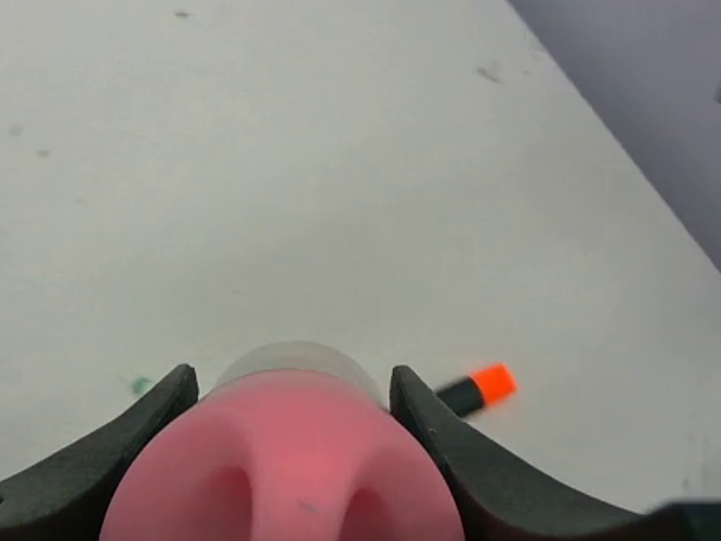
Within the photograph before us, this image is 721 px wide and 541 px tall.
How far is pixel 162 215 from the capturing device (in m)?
0.475

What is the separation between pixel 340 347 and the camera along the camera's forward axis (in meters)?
0.475

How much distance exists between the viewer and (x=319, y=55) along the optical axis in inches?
24.02

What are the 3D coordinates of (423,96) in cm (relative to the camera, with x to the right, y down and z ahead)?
(5.9, -16.7, 63.4)

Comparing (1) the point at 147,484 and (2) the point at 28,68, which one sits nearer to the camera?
(1) the point at 147,484

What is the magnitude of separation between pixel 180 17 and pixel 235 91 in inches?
3.55

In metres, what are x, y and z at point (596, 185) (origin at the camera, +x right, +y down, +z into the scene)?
(0.235, -0.084, 0.661)

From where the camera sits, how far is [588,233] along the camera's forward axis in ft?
2.050

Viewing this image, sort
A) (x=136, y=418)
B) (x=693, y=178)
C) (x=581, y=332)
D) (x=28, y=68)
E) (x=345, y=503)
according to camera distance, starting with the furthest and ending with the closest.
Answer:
(x=693, y=178), (x=581, y=332), (x=28, y=68), (x=136, y=418), (x=345, y=503)

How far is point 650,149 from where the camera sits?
2.351ft

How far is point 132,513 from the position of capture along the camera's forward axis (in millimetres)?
79

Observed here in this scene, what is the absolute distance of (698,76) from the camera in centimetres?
65.6

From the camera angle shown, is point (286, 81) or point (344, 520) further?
point (286, 81)

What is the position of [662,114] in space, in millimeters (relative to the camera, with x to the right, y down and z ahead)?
(315, -162, 698)

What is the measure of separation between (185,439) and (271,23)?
58.4 centimetres

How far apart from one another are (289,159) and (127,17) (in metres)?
0.188

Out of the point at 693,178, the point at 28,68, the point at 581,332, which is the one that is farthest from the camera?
the point at 693,178

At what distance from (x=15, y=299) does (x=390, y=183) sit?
31.2cm

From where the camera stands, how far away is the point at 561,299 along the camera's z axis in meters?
0.574

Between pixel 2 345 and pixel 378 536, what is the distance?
39.0cm

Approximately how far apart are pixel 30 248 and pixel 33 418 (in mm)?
119

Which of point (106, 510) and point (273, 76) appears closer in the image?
point (106, 510)

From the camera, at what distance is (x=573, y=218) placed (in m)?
0.627
